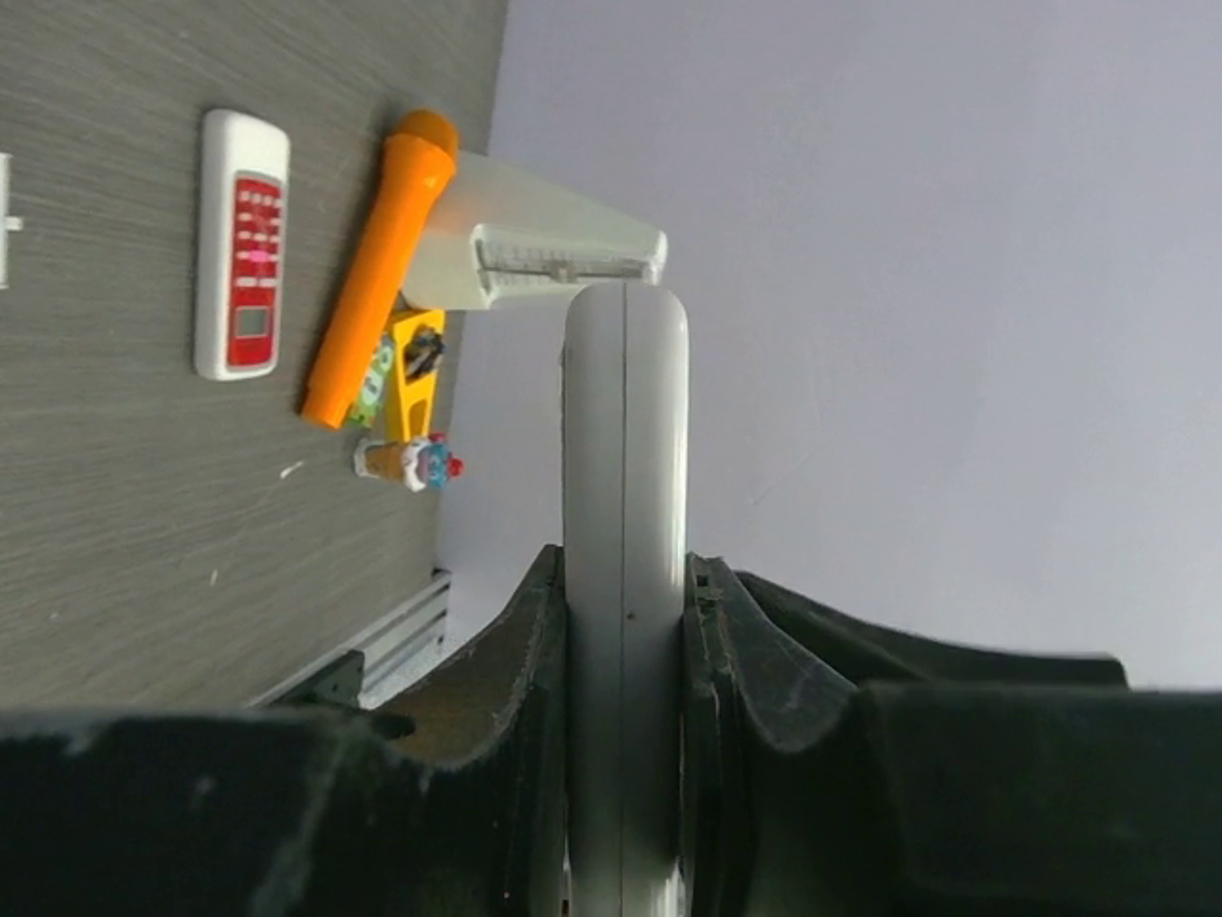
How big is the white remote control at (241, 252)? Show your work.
Real size ~ 13.1 cm
Opposite edges: (236, 378), (247, 116)
Apparent size = sqrt((247 - 236)**2 + (378 - 116)**2) = 262 px
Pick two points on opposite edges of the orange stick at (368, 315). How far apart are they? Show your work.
Real size ~ 23.3 cm
Opposite edges: (332, 429), (434, 113)
Apparent size = sqrt((434 - 332)**2 + (429 - 113)**2) = 332 px
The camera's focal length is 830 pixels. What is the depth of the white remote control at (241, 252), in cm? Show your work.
Depth = focal length * real size / apparent size = 830 * 13.1 / 262 = 41.5 cm
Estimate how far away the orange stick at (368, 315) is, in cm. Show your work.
Depth = focal length * real size / apparent size = 830 * 23.3 / 332 = 58.2 cm
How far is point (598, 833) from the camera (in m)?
0.116
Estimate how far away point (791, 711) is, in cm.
7.4
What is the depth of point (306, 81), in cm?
47.4
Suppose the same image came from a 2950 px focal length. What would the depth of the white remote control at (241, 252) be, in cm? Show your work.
Depth = focal length * real size / apparent size = 2950 * 13.1 / 262 = 147.5 cm
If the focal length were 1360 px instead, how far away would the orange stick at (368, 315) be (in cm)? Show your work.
Depth = focal length * real size / apparent size = 1360 * 23.3 / 332 = 95.4 cm
